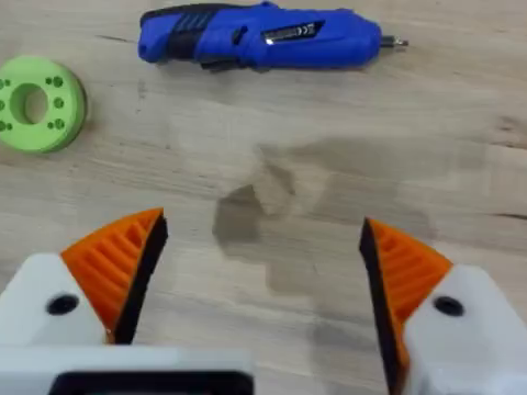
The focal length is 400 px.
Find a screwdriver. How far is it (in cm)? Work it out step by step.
Pixel: (259, 38)
Edge pixels: (138, 38), (381, 33)
Size in pixels = √((381 − 138)² + (38 − 33)²) = 243 px
Physical size ≈ 20.1 cm
Distance = focal length × physical size / size in pixels = 400 × 20.1 / 243 = 33.1 cm
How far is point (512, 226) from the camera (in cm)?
35.2
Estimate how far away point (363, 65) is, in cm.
35.7
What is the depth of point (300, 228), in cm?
37.0
